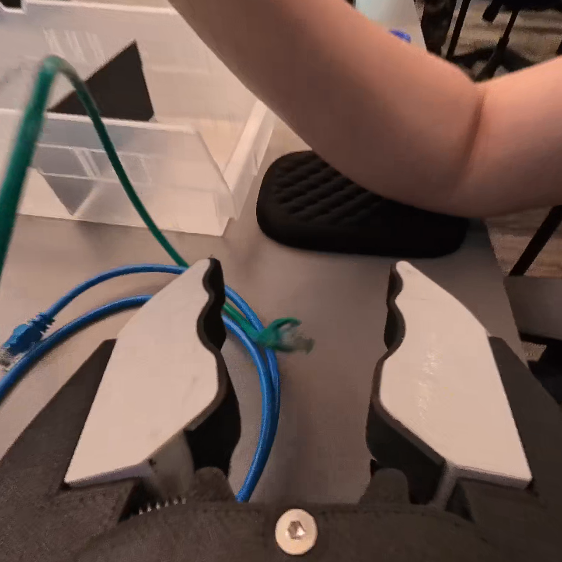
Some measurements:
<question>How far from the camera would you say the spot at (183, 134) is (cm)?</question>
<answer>Roughly 22.2 cm from the viewpoint.</answer>
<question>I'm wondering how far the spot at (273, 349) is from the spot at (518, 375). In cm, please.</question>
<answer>It comes to 16.6 cm.</answer>
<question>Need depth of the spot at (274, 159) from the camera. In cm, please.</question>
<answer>Roughly 38.0 cm.</answer>
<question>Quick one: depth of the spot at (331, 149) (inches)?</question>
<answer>Close to 9.4 in.</answer>
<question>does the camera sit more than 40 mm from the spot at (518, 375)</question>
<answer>Yes.</answer>
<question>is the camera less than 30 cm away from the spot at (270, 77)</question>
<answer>Yes.</answer>
